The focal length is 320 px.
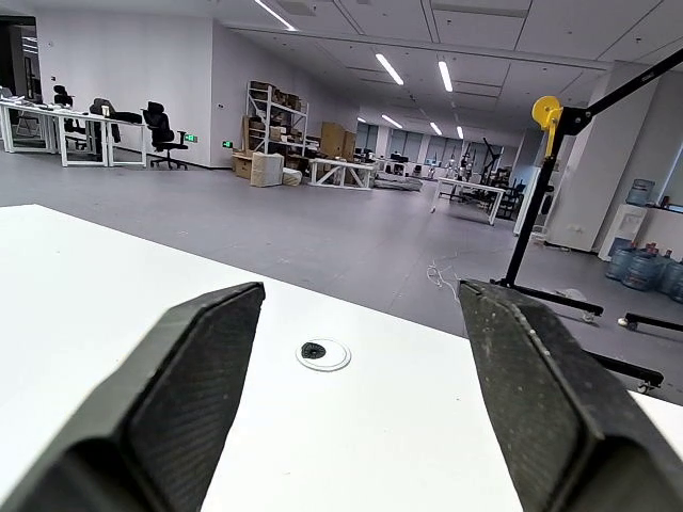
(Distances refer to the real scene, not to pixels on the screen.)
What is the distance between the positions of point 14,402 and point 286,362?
20.3 centimetres

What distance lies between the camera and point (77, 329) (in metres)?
0.320

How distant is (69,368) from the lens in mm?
271

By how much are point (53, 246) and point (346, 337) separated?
0.465 metres

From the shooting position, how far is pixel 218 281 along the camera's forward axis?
0.469 m

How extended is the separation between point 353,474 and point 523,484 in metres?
0.193

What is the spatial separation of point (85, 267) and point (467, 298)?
0.527 m

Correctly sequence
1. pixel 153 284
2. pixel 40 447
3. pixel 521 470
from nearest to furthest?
pixel 521 470 → pixel 40 447 → pixel 153 284

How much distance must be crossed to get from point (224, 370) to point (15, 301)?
42.8 cm

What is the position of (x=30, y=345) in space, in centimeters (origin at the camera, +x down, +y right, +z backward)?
(6.6, -29.0, -28.8)

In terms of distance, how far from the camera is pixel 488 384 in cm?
8.1

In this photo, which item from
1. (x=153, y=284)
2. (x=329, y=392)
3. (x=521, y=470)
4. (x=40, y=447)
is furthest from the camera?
(x=153, y=284)

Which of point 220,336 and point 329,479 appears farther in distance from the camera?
point 329,479

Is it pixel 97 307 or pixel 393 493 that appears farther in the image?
pixel 97 307

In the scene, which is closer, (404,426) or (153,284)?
(404,426)

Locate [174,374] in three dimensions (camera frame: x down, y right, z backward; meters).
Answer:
(0.018, -0.032, -0.058)

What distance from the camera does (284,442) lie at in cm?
24.1

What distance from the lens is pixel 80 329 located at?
0.321 meters

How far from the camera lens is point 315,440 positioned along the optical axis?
0.813ft

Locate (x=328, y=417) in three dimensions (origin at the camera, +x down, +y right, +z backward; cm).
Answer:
(12.2, -2.2, -27.0)

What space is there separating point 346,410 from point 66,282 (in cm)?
38.0

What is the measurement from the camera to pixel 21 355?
27.4 cm

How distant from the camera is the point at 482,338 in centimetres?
8.3
